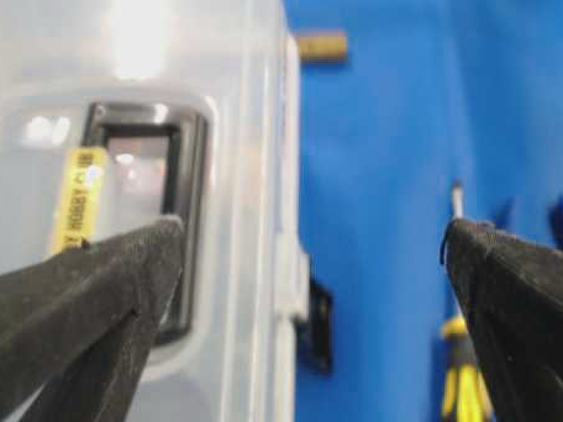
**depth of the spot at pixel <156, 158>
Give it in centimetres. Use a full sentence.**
The photo places the spot at pixel <156, 158> at a depth of 36.8 centimetres.

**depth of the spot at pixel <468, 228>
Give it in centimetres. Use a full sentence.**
The photo places the spot at pixel <468, 228> at a depth of 15.1 centimetres.

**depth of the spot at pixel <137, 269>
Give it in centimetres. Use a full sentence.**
The photo places the spot at pixel <137, 269> at a depth of 13.9 centimetres.

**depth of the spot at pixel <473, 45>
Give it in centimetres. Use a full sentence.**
The photo places the spot at pixel <473, 45> at a depth of 54.3 centimetres.

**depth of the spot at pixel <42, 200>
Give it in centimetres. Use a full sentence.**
The photo places the spot at pixel <42, 200> at a depth of 36.2 centimetres.

